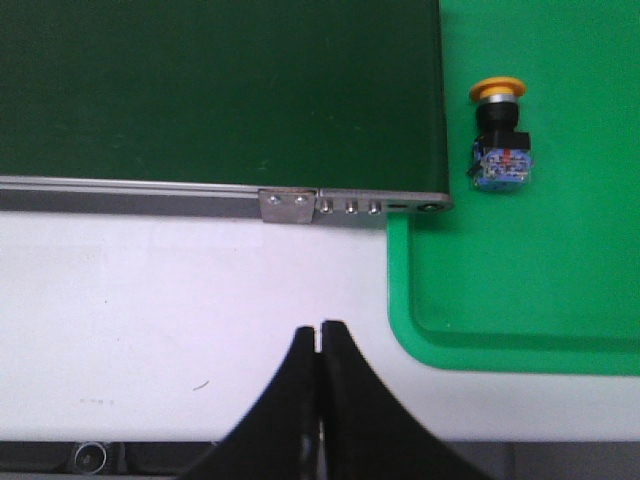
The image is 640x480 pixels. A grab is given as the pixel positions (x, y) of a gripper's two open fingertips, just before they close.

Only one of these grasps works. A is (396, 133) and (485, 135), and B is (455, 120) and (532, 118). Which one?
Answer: B

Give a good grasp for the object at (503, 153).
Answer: [[447, 149], [535, 147]]

